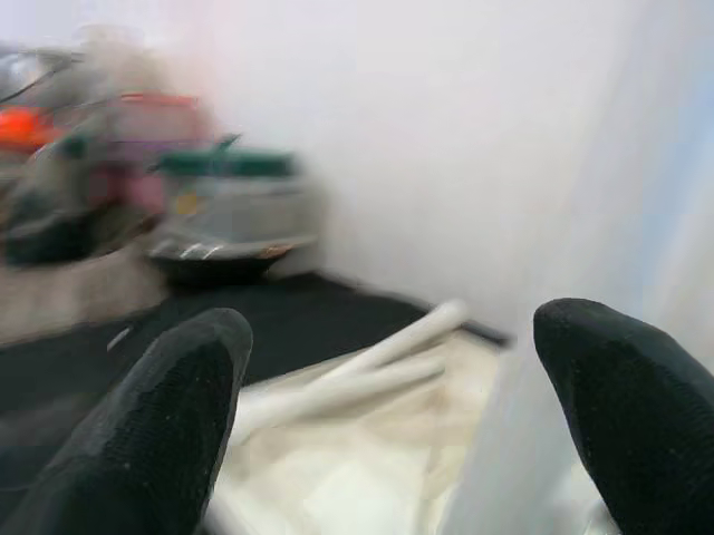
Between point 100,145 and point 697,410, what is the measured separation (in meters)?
1.104

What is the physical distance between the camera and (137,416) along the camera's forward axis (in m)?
0.062

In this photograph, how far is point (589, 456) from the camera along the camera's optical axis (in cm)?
8.0

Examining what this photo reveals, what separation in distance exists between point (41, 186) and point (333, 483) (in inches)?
32.14

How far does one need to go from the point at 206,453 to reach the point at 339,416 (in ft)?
1.555

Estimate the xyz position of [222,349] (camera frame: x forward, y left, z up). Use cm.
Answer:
(8.3, 2.6, -1.3)

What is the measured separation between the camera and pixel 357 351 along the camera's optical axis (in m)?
0.705

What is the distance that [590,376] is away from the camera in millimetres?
80

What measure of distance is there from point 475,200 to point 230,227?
19.36 inches

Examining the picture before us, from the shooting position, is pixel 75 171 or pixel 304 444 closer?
pixel 304 444

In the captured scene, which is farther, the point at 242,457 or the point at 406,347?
the point at 406,347

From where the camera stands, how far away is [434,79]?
0.867 m

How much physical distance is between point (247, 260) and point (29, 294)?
426 mm

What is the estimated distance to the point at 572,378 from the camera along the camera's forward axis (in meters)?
0.084

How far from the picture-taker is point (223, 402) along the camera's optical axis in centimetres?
8.2

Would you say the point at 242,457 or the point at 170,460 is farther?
the point at 242,457

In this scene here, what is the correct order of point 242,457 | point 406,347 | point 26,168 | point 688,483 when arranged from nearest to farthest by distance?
point 688,483 → point 242,457 → point 406,347 → point 26,168

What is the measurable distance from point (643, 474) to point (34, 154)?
1099mm

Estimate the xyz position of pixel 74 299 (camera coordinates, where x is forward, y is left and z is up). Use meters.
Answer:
(0.912, 0.590, -0.044)

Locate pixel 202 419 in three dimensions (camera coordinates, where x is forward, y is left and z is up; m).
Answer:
(0.072, 0.026, -0.023)

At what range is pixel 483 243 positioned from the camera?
34.64 inches

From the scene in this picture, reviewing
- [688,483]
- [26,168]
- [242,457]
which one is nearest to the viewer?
[688,483]

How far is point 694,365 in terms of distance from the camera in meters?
0.068
